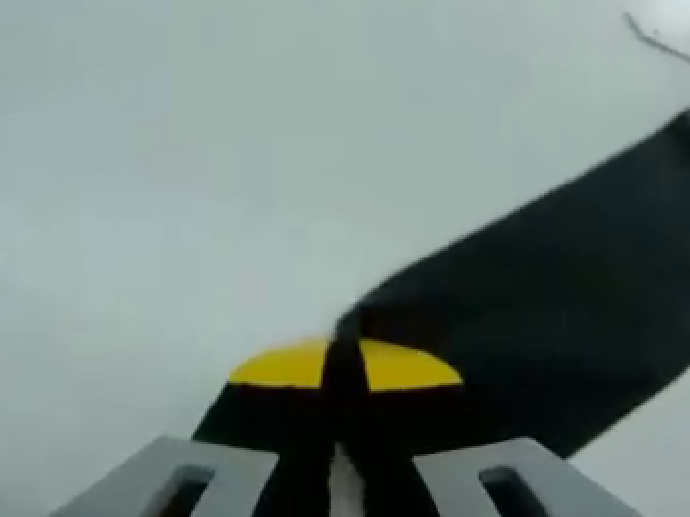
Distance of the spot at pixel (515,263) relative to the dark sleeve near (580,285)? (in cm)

About 3.0 centimetres.

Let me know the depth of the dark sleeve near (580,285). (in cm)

Somewhere near 14.8 centimetres.

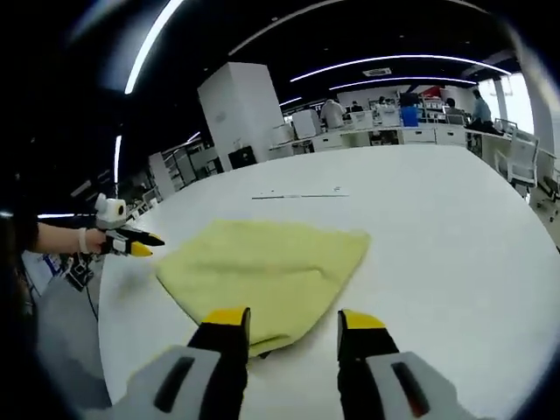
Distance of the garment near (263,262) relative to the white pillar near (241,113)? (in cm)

About 289.4 centimetres.

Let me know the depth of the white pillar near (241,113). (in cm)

Somewhere near 242.9 centimetres.

